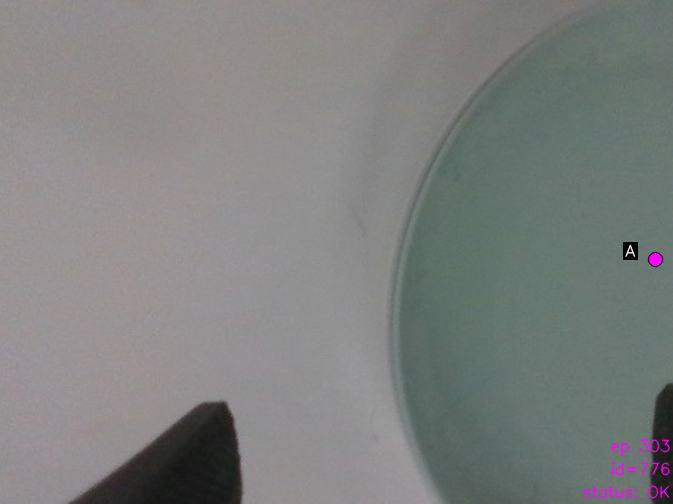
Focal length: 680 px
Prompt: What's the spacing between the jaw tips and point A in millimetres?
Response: Approximately 134 mm.

